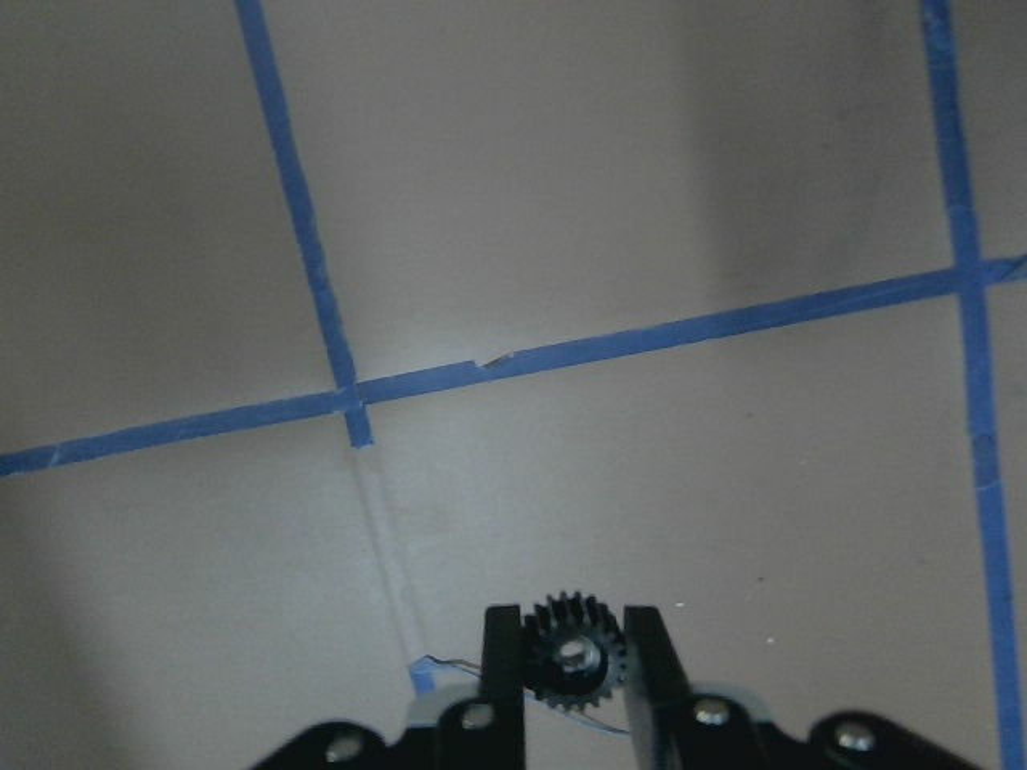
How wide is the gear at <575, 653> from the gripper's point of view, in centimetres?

1.8 centimetres

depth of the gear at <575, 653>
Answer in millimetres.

141 millimetres

